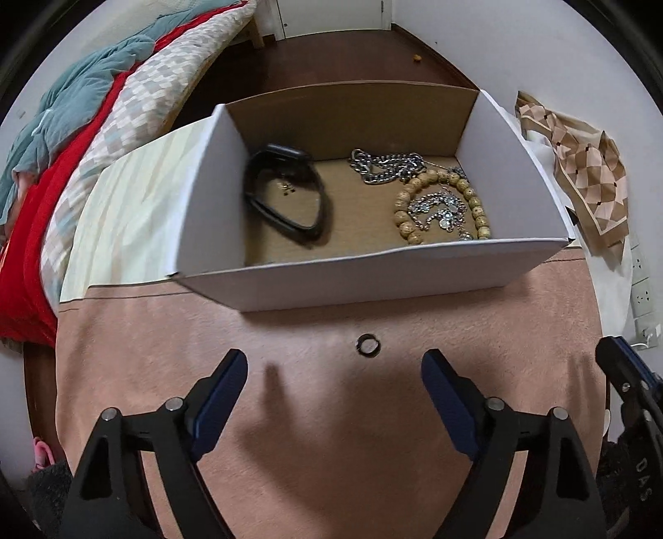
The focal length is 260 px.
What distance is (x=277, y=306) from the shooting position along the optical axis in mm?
142

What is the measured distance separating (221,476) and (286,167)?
0.715ft

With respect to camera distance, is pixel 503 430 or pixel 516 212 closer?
pixel 503 430

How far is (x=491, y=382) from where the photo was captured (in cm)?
12.6

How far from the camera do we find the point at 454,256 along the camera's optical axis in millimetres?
88

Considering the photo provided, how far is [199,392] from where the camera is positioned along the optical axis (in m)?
0.07

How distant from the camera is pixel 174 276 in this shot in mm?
88

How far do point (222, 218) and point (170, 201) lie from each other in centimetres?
10.4

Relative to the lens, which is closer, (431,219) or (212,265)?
(212,265)

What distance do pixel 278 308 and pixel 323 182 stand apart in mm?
97

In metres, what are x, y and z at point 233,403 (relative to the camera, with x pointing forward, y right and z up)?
(0.092, -0.042, -0.051)

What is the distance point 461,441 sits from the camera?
0.06m

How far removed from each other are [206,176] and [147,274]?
4.45 inches

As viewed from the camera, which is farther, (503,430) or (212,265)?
(212,265)

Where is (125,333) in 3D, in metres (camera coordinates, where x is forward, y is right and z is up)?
(0.153, -0.169, -0.042)

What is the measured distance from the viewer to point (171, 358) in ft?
0.48

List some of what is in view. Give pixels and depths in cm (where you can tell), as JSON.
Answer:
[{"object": "black watch band", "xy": [286, 195]}, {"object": "chunky silver chain", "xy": [385, 166]}, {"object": "wooden bead bracelet", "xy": [447, 207]}, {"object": "white cardboard box", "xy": [332, 281], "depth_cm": 10.4}]

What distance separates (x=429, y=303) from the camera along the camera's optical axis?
146mm
